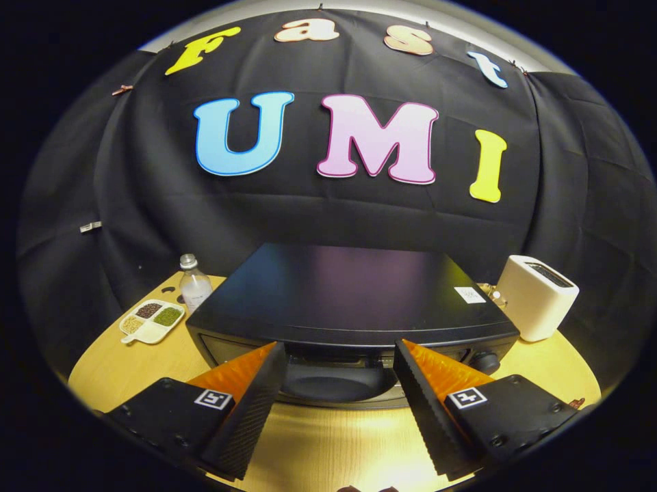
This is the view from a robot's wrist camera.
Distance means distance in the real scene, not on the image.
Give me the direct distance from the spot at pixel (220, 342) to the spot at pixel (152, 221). approximately 69.3cm
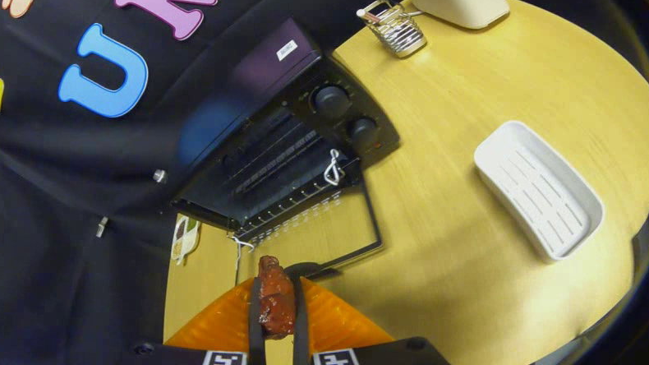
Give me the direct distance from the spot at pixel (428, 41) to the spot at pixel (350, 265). approximately 47.3cm
